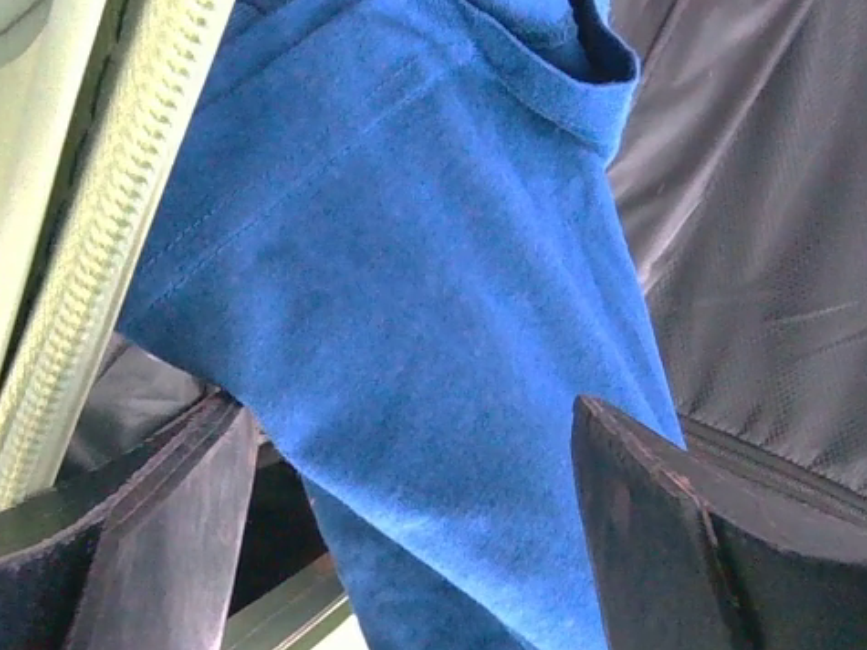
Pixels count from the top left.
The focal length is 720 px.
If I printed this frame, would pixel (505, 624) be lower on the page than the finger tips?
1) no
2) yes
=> 2) yes
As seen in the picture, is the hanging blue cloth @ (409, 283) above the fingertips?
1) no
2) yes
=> 2) yes
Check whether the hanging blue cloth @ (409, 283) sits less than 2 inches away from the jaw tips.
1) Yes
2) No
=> 1) Yes
